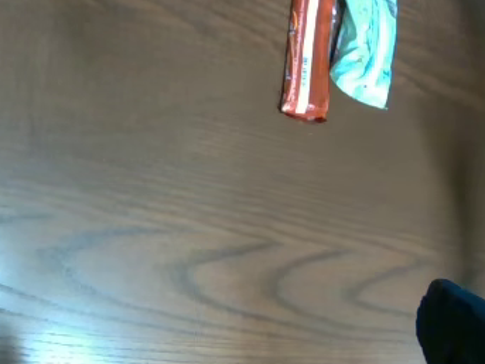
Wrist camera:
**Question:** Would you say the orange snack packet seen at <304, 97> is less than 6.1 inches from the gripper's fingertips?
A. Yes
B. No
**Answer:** B

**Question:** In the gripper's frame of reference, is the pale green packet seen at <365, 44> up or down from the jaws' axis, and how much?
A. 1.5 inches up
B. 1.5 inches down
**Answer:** B

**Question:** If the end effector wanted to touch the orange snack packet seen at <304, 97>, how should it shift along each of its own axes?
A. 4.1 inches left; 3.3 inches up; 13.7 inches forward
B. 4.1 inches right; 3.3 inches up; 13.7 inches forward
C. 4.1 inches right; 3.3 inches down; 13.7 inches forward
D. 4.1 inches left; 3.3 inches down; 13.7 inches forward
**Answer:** C

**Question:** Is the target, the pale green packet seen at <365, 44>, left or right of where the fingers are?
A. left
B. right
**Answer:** B

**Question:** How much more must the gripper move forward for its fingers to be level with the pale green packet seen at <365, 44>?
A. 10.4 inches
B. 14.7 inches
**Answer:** B

